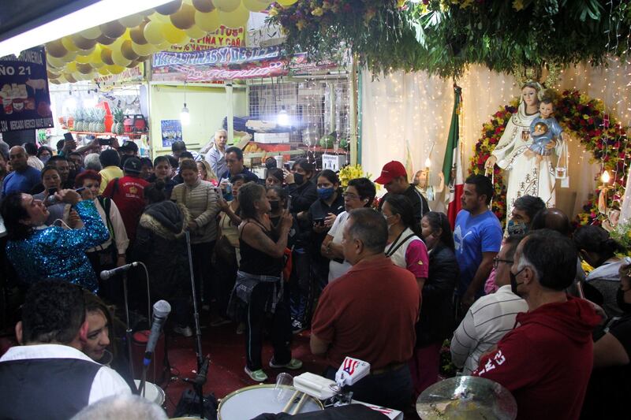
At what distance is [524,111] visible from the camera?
6172 millimetres

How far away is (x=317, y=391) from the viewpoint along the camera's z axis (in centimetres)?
201

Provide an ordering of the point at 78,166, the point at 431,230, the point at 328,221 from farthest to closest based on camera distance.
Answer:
the point at 78,166 > the point at 328,221 > the point at 431,230

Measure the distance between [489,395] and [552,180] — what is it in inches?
193

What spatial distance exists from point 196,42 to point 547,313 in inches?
349

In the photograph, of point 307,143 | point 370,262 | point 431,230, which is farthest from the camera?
point 307,143

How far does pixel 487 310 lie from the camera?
2.56 metres

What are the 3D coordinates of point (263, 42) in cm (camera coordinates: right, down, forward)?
(-94, -305, 972)

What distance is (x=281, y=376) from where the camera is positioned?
2352 millimetres

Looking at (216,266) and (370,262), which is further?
(216,266)

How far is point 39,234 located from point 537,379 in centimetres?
321

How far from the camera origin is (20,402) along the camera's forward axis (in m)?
1.58

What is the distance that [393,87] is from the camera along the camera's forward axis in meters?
7.42

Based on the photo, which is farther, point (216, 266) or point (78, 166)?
point (78, 166)

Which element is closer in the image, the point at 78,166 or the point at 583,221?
the point at 583,221

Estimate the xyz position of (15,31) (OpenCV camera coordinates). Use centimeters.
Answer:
(-88, -52, 157)

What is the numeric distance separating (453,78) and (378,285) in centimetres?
508

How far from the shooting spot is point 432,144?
24.1 feet

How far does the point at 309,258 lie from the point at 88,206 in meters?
2.08

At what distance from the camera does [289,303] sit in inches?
203

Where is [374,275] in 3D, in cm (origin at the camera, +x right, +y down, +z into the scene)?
(28, 31, 255)

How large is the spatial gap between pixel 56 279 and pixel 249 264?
213 cm

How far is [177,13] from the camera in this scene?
17.7 feet
